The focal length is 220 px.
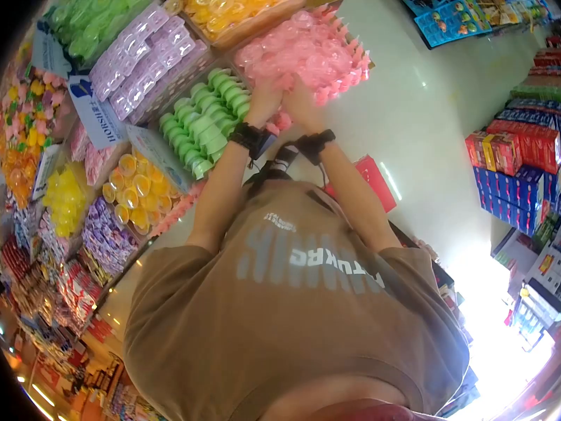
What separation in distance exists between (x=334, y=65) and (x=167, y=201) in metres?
0.637

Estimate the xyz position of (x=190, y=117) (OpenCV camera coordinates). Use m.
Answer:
(-0.266, -0.264, 0.543)

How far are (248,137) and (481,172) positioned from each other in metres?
2.194

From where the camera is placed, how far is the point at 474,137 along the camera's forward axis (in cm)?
126.0

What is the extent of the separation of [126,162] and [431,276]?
81.4 centimetres

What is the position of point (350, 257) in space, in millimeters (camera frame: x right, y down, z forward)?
(101, 69, 298)

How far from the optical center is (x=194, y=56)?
39.7cm

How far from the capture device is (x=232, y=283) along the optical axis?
21.3 centimetres

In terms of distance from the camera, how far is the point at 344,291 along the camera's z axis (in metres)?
0.211

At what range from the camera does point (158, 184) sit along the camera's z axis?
0.578 meters

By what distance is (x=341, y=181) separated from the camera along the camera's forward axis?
0.372 metres

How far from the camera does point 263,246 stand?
263 mm

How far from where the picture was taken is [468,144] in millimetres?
1288

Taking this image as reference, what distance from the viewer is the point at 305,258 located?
0.259m

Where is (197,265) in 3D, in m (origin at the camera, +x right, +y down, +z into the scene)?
(-0.107, 0.071, 0.255)
